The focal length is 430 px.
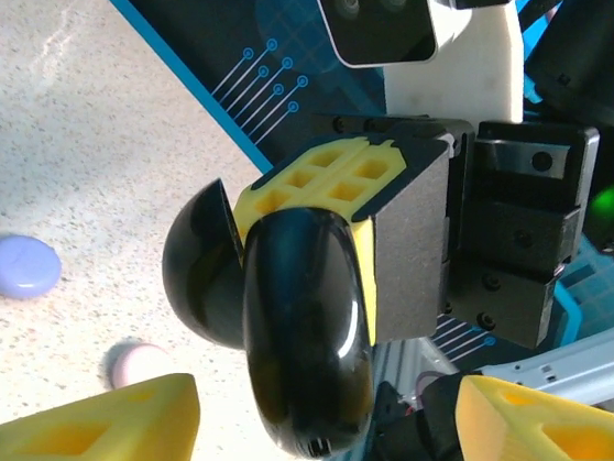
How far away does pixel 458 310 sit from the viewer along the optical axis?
5.79 inches

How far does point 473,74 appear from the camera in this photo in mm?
139

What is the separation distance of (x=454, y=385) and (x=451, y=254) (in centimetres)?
35.1

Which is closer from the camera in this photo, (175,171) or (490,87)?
(490,87)

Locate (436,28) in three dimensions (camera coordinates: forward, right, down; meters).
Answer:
(0.122, 0.037, -0.058)

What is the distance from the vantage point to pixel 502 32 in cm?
12.9

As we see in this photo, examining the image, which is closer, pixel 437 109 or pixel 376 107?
pixel 437 109

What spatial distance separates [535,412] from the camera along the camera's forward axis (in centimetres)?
6.9

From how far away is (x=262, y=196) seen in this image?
127mm

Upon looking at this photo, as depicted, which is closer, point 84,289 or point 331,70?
point 84,289

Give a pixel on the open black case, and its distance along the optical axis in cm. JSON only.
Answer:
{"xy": [299, 329], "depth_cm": 6.1}

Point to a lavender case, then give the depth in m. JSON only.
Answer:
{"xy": [19, 266], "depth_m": 0.302}

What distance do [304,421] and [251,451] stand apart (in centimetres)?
35.4

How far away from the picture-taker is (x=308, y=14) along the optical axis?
645 mm

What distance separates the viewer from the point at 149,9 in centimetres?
71.6

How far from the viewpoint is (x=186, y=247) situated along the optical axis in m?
0.080

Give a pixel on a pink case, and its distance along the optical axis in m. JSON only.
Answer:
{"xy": [134, 362], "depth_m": 0.323}

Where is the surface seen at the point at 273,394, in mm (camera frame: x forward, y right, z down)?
(63, -5, 24)

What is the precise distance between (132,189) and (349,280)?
1.430ft

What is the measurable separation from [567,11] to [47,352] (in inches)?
14.15
